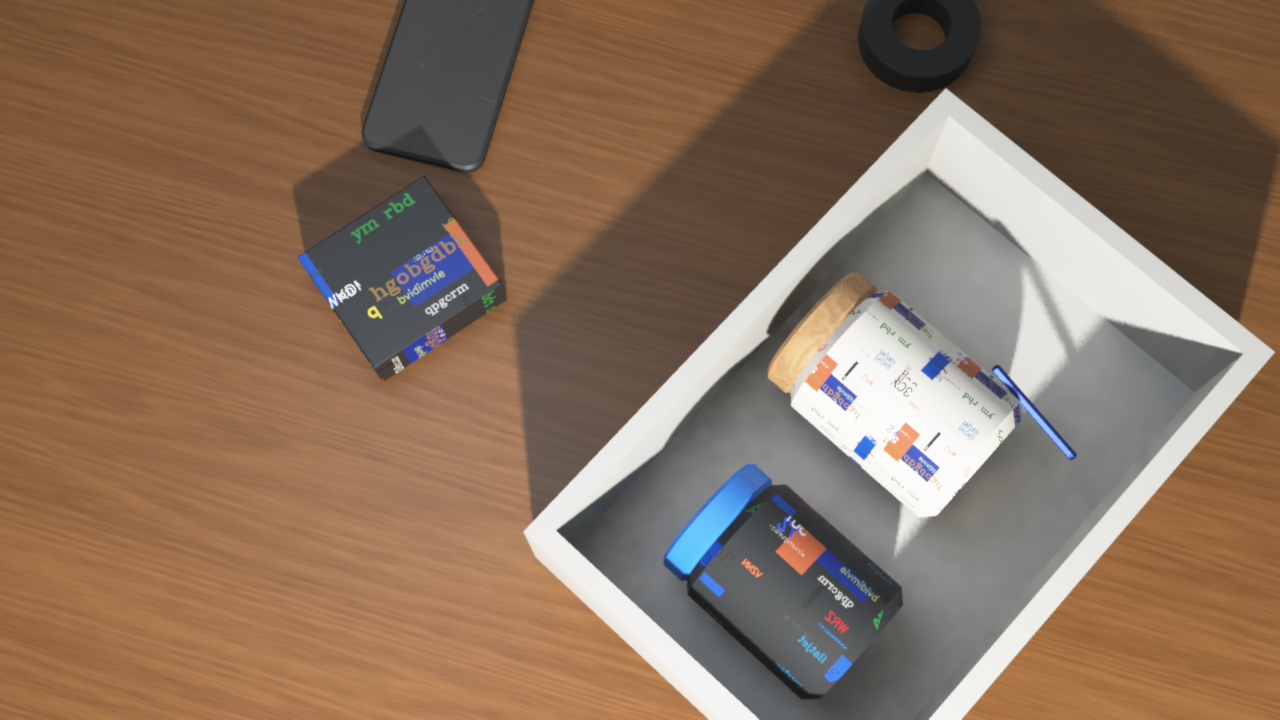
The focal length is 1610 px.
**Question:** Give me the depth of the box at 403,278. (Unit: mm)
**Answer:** It's roughly 820 mm from the lens.

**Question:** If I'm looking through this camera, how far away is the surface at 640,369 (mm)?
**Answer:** Somewhere near 834 mm.

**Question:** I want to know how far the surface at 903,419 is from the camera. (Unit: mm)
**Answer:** 749 mm.

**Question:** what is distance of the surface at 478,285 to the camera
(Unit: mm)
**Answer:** Close to 819 mm.

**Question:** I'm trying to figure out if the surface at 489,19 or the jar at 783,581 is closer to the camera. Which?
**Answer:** The jar at 783,581 is closer.

